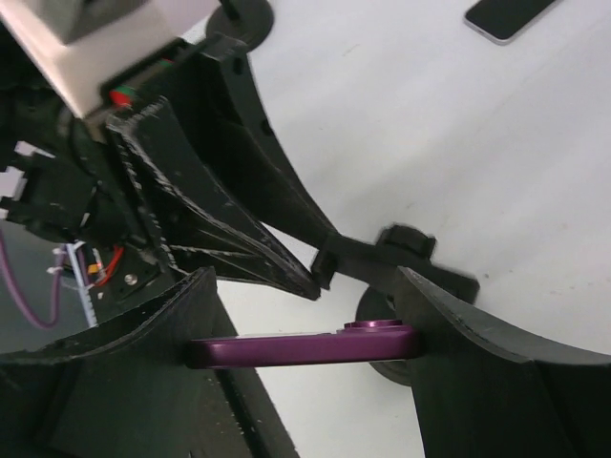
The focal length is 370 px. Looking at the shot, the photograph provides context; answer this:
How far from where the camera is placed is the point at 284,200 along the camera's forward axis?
19.9 cm

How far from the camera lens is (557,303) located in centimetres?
33.4

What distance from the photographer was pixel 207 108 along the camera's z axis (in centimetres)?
17.9

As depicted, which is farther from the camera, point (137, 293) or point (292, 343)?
point (137, 293)

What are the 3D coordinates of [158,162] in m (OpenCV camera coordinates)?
(-0.058, -0.027, 0.144)

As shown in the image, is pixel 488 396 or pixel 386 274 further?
pixel 386 274

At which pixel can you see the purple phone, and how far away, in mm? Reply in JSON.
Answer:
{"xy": [301, 345], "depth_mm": 102}

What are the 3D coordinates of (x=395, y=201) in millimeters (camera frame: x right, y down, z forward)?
(94, -33, 410)

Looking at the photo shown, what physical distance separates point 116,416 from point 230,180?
0.152 m

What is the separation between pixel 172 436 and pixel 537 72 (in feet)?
1.586

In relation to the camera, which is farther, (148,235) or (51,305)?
(51,305)

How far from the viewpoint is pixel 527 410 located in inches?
2.34

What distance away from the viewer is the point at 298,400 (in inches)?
14.72

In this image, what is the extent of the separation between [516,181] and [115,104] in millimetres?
371

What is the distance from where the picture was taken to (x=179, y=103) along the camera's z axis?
0.164 meters

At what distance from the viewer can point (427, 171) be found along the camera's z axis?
16.16 inches

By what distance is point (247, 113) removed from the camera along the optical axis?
17.7cm

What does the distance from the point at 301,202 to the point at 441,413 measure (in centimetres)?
12.3
